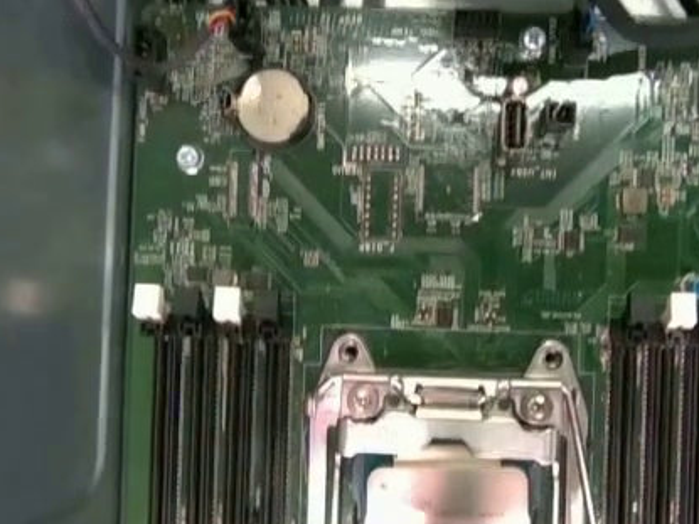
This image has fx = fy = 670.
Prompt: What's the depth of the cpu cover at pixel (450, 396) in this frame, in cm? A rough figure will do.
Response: About 17cm.

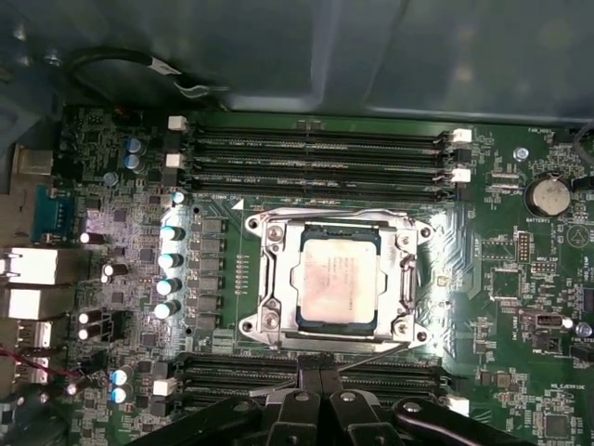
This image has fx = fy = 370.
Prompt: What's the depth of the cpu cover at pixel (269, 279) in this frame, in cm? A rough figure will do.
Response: About 20cm.

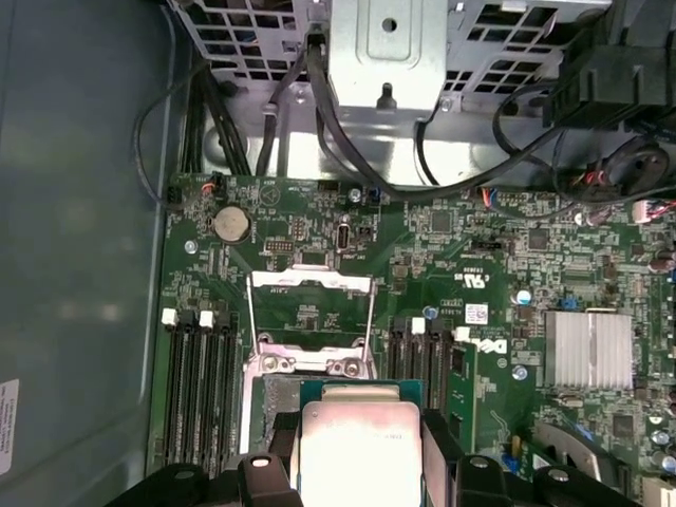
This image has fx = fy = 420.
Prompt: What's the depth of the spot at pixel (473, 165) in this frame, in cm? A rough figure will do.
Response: About 27cm.

